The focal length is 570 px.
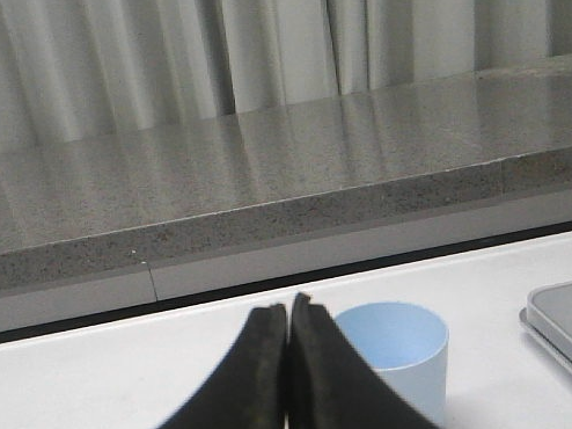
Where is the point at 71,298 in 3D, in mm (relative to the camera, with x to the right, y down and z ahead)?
(-218, 85, 580)

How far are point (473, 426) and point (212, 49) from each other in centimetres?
92.6

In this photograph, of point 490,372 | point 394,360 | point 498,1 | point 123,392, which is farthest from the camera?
point 498,1

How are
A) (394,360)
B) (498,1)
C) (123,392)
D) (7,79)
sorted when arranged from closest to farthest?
(394,360) < (123,392) < (7,79) < (498,1)

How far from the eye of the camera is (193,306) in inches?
23.08

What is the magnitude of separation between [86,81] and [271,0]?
0.40 m

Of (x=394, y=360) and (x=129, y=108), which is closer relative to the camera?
(x=394, y=360)

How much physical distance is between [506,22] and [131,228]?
0.98 metres

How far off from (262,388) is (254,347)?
15 mm

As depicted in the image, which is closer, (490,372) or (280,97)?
(490,372)

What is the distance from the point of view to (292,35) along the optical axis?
1.12 metres

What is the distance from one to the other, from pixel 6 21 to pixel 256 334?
116.9 cm

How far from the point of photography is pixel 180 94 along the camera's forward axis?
115.8 centimetres

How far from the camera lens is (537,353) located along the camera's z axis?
0.43m

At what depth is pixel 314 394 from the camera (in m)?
0.08

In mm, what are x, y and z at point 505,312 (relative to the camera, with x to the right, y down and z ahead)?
(188, 84, 489)

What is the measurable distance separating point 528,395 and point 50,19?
102.4 centimetres

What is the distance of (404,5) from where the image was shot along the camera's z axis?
1.16m

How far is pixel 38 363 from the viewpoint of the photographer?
529 millimetres

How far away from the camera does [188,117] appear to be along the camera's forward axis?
1.17 meters

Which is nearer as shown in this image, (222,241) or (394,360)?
(394,360)

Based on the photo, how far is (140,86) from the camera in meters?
1.11

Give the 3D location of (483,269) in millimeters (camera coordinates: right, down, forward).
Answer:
(196, 54, 565)
